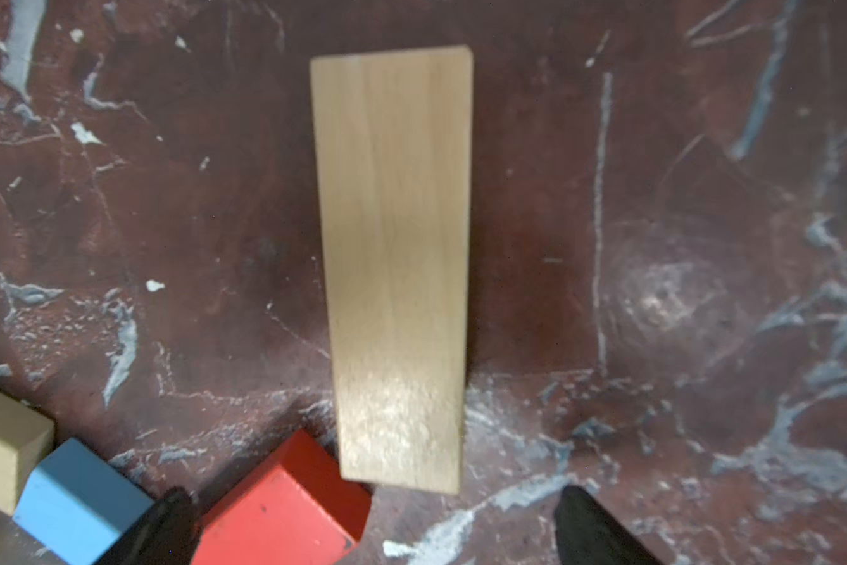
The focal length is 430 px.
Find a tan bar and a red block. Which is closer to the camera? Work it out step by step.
Tan bar: pixel (396, 265), depth ~ 8.7 cm
Red block: pixel (276, 527), depth ~ 11.6 cm
Compare the depths: 8.7 < 11.6
Closer: tan bar
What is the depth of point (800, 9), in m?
0.073
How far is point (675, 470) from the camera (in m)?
0.102
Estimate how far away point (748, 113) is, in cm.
7.8
